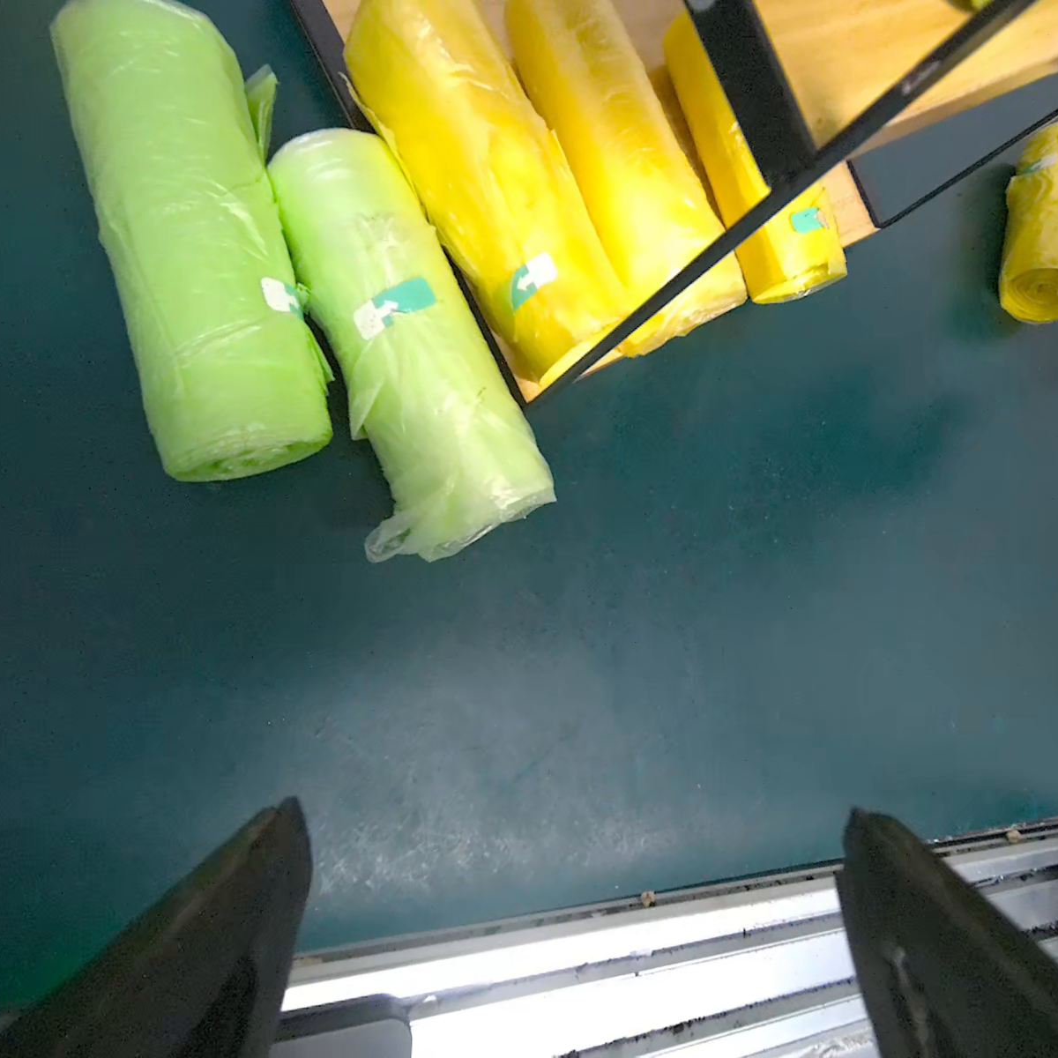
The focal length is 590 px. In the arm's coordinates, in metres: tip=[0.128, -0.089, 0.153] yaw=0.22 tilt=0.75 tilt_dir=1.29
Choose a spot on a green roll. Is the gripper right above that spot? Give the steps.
Green roll: pixel (166, 119)
Going straight down, the gripper lands at: (417, 714)
Offset right in the image ≈ -0.091 m
Offset up in the image ≈ 0.172 m
Image right, in the arm's axes = (cos(yaw), sin(yaw)) = (cos(0.22), sin(0.22)) = (0.976, 0.218)
Image up, in the arm's axes = (-sin(yaw), cos(yaw)) = (-0.218, 0.976)
Move = offset right * image right + offset up * image up = -0.091 * (0.976, 0.218) + 0.172 * (-0.218, 0.976) = (-0.126, 0.148) m
Target = tip + move = (0.128, -0.089) + (-0.126, 0.148) = (0.002, 0.059) m
Length of the move = sqrt((-0.126)^2 + 0.148^2) = 0.194 m
Lined up (within 0.02 m)? 0.194 >= 0.02, so no
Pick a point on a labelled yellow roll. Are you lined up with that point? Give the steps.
Labelled yellow roll: pixel (465, 134)
Going straight down, the gripper lands at: (417, 714)
Offset right in the image ≈ -0.003 m
Offset up in the image ≈ 0.189 m
Image right, in the arm's axes = (cos(yaw), sin(yaw)) = (cos(0.22), sin(0.22)) = (0.976, 0.218)
Image up, in the arm's axes = (-sin(yaw), cos(yaw)) = (-0.218, 0.976)
Move = offset right * image right + offset up * image up = -0.003 * (0.976, 0.218) + 0.189 * (-0.218, 0.976) = (-0.044, 0.184) m
Target = tip + move = (0.128, -0.089) + (-0.044, 0.184) = (0.084, 0.095) m
Length of the move = sqrt((-0.044)^2 + 0.184^2) = 0.189 m
Lined up (within 0.02 m)? 0.189 >= 0.02, so no
